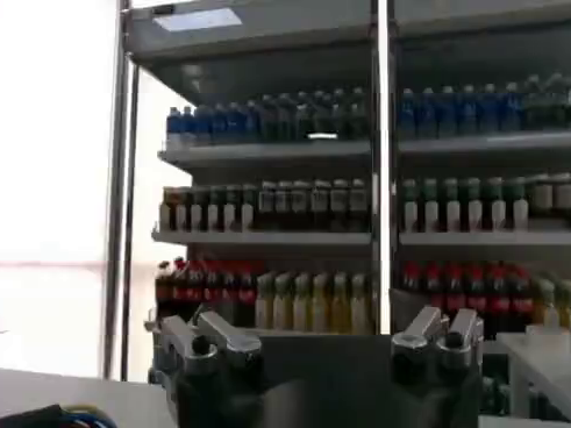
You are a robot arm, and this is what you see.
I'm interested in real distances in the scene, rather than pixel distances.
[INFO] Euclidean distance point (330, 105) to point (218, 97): 0.63 m
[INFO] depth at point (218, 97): 1.88 m
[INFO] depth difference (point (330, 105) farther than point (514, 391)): 0.50 m
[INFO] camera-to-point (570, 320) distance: 1.16 m
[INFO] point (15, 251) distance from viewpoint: 2.58 m
